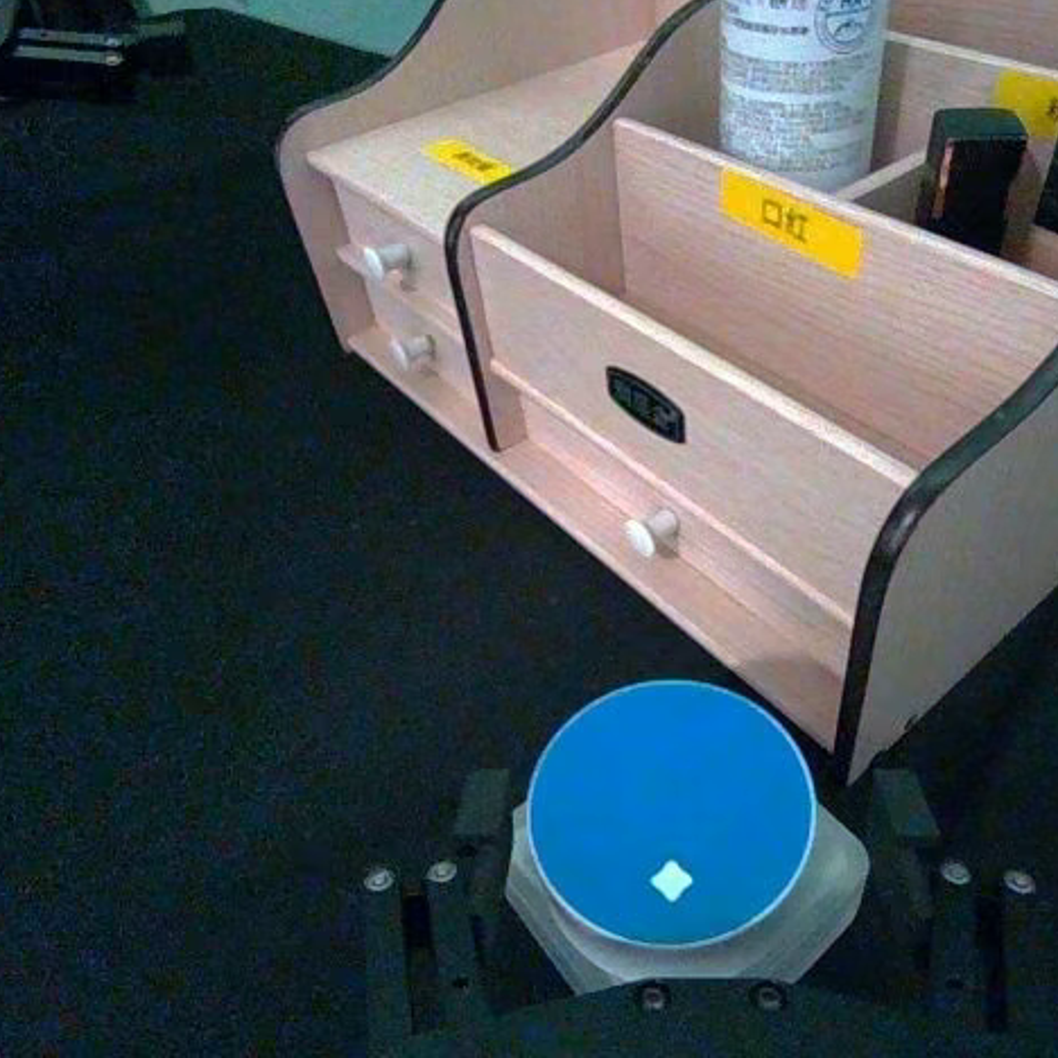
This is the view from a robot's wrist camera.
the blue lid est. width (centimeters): 5.2
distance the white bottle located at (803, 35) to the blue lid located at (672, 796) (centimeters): 18.6
